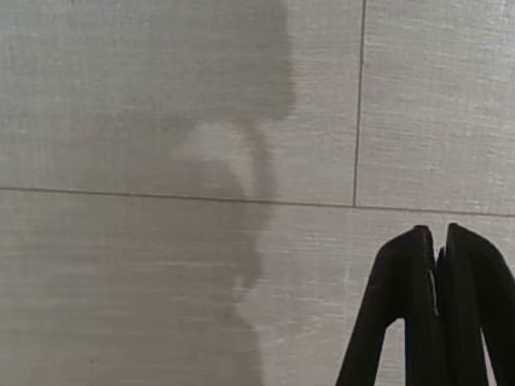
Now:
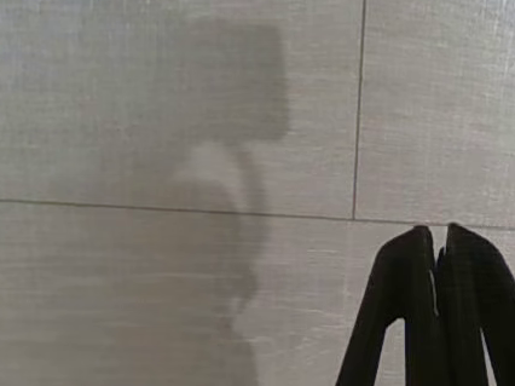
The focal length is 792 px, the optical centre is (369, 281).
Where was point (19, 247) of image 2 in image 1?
[11, 235]
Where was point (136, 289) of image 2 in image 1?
[131, 278]
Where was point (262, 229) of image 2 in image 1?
[262, 216]
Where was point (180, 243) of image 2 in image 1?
[176, 231]
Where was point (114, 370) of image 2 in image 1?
[110, 360]
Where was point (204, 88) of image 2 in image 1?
[199, 71]
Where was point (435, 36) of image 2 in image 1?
[440, 17]
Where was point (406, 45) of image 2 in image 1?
[409, 26]
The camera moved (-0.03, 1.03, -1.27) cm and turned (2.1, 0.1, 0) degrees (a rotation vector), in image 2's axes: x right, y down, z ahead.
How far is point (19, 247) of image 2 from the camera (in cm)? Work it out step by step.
Match in image 1: (11, 235)
Lens distortion: small
Without the rotation = (11, 235) rotated by (-2.1, -0.1, 0) degrees = (10, 264)
Disparity in y = 264 − 247 = 17 px
Pixels from centre = 264 − 281 = -17 px
Depth = (focal length × move down − pixels from centre × move ahead) ÷ disparity = (792 × 1.03 − (-17) × (-1.27)) ÷ 17 = (815.76 − 21.59) ÷ 17 = 794.17 ÷ 17 = 46.7 cm
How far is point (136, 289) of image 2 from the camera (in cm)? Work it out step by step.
Match in image 1: (131, 278)
Lens distortion: small
Without the rotation = (131, 278) rotated by (-2.1, -0.1, 0) degrees = (129, 307)
Disparity in y = 307 − 289 = 18 px
Pixels from centre = 307 − 281 = 26 px
Depth = (focal length × move down − pixels from centre × move ahead) ÷ disparity = (792 × 1.03 − 26 × (-1.27)) ÷ 18 = (815.76 − (-33.02)) ÷ 18 = 848.78 ÷ 18 = 47.2 cm
